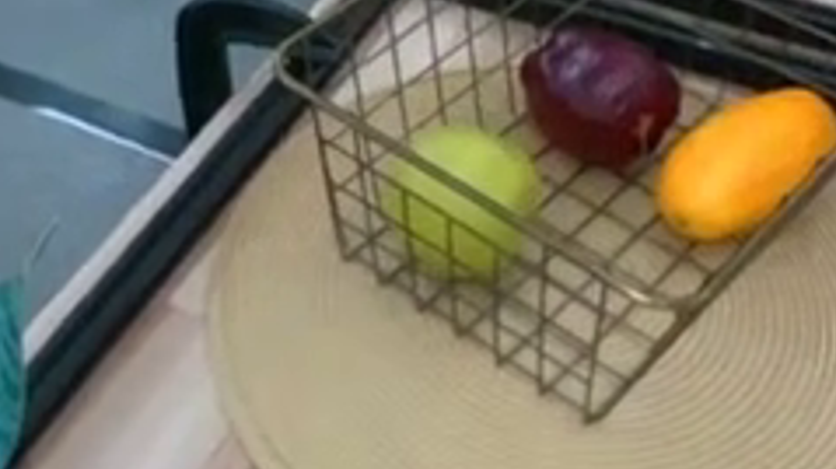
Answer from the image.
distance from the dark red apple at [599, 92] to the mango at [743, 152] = 0.08 m
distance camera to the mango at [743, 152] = 0.57 m
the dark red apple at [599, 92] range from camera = 0.59 m
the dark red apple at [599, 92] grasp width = 0.08 m
